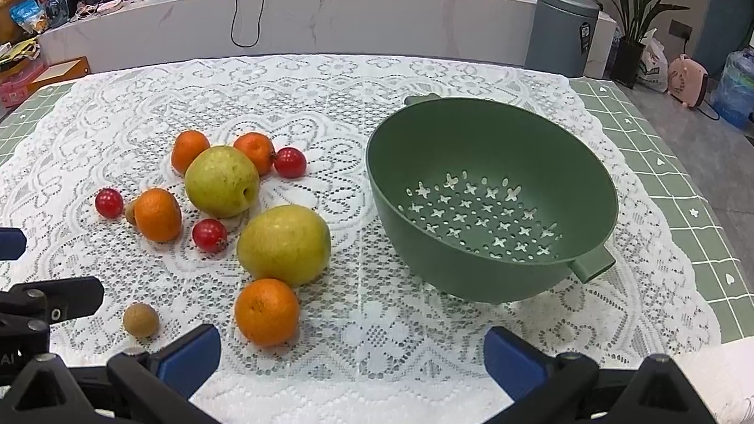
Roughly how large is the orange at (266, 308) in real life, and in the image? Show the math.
Actual span ~ 4.5 cm
Edges: (266, 278), (266, 346)
Span in the image = 346 - 278 = 68 px
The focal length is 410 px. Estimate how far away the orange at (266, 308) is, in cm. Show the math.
Distance from the camera = focal length * actual span / span in the image = 410 * 4.5 / 68 = 27.1 cm
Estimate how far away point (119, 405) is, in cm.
7.8
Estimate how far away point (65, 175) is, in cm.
41.9
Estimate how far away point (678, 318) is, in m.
0.275
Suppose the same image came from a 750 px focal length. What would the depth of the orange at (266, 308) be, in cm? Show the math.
Distance from the camera = focal length * actual span / span in the image = 750 * 4.5 / 68 = 49.6 cm
